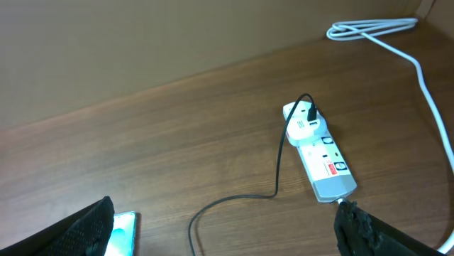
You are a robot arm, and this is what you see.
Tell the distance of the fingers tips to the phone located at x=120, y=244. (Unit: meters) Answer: About 0.395 meters
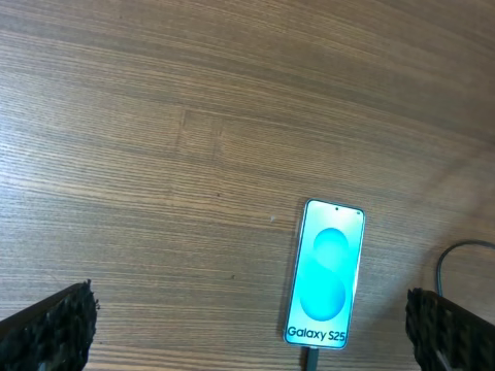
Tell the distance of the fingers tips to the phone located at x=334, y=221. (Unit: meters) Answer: About 0.268 meters
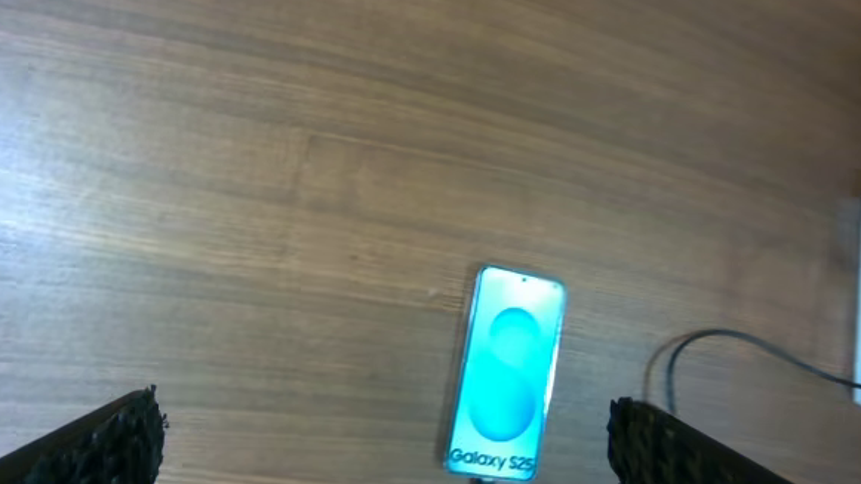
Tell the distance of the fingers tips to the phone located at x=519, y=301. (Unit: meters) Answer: About 0.268 meters
